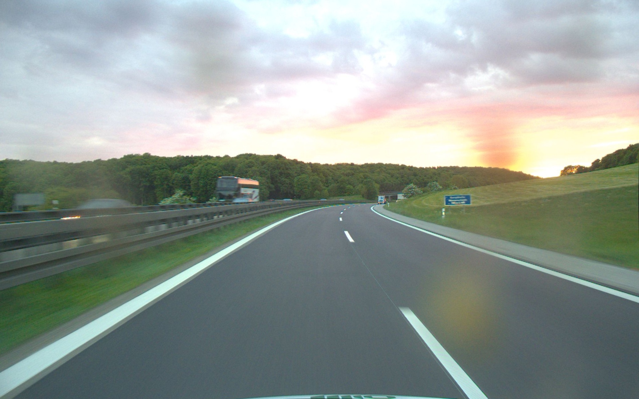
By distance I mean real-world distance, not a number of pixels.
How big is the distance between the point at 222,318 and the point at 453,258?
8.34m

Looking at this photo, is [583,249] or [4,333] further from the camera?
[583,249]

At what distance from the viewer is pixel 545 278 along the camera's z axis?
34.7ft

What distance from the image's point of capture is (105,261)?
10133 mm

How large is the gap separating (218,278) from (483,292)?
4.72 m

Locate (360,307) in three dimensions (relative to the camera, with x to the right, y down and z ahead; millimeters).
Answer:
(498, 1491, 7530)

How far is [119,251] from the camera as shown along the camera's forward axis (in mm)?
9754

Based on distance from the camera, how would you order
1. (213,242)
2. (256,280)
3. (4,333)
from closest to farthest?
1. (4,333)
2. (256,280)
3. (213,242)

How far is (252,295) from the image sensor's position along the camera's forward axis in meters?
8.41

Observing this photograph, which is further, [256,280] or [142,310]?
[256,280]

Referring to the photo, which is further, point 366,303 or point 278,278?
point 278,278

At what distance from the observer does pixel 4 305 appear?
22.0ft

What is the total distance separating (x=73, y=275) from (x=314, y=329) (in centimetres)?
479

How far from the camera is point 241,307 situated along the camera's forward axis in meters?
7.49

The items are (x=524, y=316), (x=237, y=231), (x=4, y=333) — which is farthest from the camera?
(x=237, y=231)

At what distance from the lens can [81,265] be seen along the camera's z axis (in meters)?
8.15

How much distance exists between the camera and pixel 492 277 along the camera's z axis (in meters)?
10.6

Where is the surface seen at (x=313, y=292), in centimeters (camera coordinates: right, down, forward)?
(-19, 146, 856)

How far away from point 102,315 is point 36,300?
1036 mm

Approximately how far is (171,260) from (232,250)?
3501mm

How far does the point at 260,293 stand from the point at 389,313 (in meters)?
2.29

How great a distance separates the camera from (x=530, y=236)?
19.6 m

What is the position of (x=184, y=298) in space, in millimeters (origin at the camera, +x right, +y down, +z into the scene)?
(-2065, 1443, 7925)
